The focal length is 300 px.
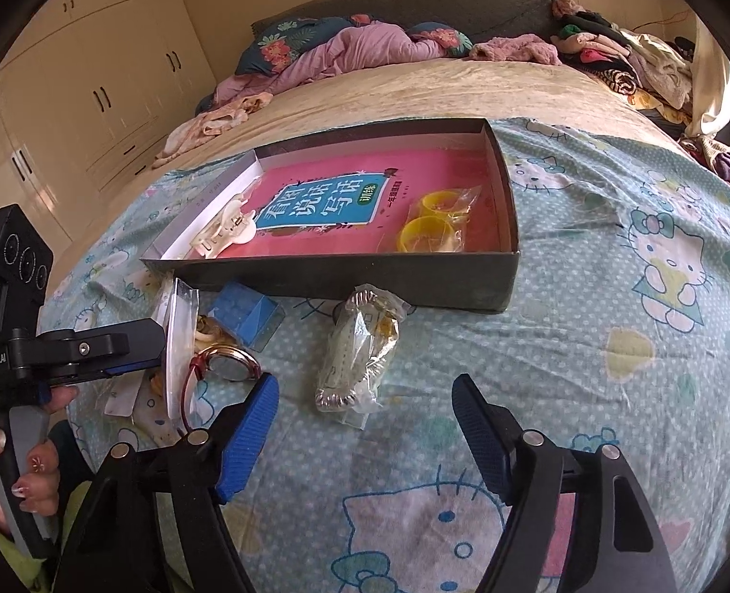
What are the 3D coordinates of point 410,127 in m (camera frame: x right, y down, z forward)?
(0.050, -0.187, 0.284)

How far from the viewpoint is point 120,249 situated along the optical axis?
373mm

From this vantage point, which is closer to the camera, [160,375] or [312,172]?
[160,375]

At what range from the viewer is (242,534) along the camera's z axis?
0.335ft

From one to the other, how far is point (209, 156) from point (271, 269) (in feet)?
1.994

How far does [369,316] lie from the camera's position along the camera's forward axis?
0.468 feet

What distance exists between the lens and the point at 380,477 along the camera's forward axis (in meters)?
0.112

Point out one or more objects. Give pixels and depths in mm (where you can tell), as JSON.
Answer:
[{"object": "bedspread", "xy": [607, 324], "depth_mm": 119}, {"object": "box", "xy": [349, 281], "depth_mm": 158}, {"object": "bagged bracelet", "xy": [359, 358]}]

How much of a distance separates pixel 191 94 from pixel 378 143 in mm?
2769

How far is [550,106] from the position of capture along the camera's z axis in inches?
15.38

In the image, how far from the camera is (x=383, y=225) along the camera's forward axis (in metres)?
0.214

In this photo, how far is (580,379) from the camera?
0.358 feet

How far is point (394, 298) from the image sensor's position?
14.1cm

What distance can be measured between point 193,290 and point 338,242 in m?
0.125

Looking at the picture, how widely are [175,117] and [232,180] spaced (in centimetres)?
250.0

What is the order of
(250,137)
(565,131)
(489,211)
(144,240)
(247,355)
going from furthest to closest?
(250,137) > (144,240) > (565,131) > (489,211) > (247,355)

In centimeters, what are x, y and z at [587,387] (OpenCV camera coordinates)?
(10.6, 4.3, 10.6)

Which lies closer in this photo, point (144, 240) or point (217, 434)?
point (217, 434)
